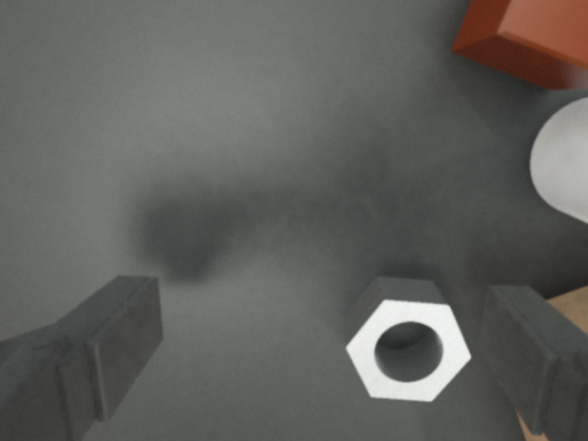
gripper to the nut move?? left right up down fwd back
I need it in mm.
It needs 30 millimetres to the right, 27 millimetres down and 16 millimetres forward.

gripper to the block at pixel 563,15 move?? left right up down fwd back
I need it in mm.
It needs 50 millimetres to the right, 72 millimetres up and 6 millimetres back.

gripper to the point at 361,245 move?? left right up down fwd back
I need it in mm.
It needs 13 millimetres to the right, 10 millimetres up and 24 millimetres forward.

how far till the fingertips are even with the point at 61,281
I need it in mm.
Approximately 22 millimetres.

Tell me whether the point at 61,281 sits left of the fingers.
yes

